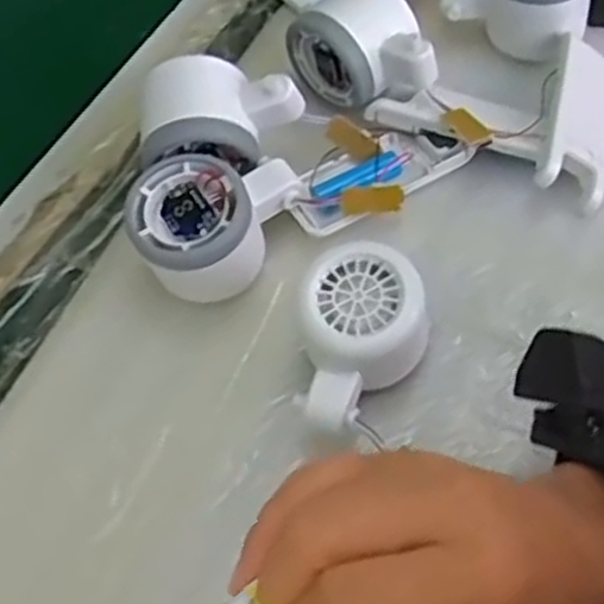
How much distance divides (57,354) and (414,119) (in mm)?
218

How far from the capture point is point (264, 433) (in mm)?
408

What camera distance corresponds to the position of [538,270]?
42.0 cm

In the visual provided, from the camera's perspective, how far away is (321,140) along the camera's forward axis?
468 mm

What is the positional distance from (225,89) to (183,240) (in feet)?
0.285

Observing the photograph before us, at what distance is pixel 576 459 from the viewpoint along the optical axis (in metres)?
0.308

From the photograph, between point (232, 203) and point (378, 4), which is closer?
point (232, 203)

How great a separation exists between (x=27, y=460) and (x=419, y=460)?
228 mm

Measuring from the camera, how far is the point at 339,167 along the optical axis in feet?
1.527

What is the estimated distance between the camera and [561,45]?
0.461 meters

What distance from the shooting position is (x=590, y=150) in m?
0.437

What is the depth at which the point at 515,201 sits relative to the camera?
1.419ft

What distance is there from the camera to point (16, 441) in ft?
1.401

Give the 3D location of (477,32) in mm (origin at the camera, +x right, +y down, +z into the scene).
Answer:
(103, -158, 503)

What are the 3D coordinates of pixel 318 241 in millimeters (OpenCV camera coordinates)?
(8, -30, 440)

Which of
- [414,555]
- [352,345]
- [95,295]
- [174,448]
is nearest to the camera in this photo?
[414,555]

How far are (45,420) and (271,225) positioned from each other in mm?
144

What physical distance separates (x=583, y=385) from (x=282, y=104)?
220 mm

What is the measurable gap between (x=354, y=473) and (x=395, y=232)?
20.4cm

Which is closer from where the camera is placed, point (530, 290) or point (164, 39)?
point (530, 290)

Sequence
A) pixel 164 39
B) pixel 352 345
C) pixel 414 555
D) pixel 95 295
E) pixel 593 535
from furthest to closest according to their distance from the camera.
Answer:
pixel 164 39 > pixel 95 295 > pixel 352 345 > pixel 593 535 > pixel 414 555

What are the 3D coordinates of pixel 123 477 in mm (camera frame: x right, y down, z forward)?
(-82, 81, 413)

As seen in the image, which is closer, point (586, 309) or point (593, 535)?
point (593, 535)
